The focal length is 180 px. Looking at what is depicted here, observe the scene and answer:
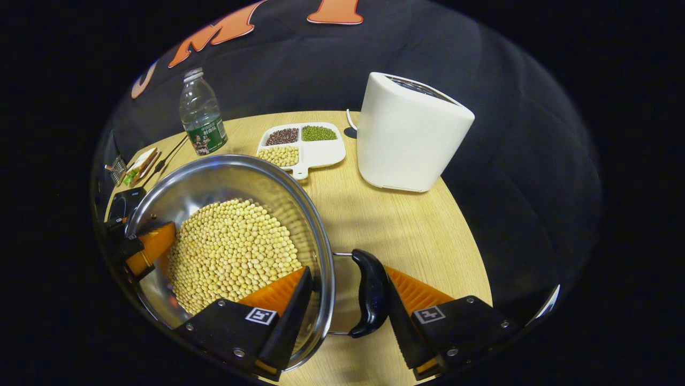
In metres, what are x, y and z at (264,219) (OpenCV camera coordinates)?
(-0.088, 0.028, 0.175)

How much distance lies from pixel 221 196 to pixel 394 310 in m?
0.220

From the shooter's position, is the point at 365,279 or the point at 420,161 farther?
the point at 420,161

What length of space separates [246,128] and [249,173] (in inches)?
11.02

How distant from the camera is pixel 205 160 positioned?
143mm

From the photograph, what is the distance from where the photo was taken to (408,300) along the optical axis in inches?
3.12

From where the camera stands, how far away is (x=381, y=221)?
198 mm

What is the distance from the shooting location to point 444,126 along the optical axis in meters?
0.143

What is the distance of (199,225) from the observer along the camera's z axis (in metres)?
0.152

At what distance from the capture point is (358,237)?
18.1cm

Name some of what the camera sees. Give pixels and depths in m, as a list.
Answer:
- pot (213,176): 0.154 m
- white appliance (409,134): 0.158 m

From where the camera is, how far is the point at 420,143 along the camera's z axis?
0.165 m

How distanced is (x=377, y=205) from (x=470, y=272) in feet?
0.546

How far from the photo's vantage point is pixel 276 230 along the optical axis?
6.64 inches

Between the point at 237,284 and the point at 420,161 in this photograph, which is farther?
the point at 420,161

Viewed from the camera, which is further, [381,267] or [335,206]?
[335,206]

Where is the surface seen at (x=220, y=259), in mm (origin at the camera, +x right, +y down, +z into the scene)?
(-128, 74, 133)

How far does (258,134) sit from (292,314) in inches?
14.55
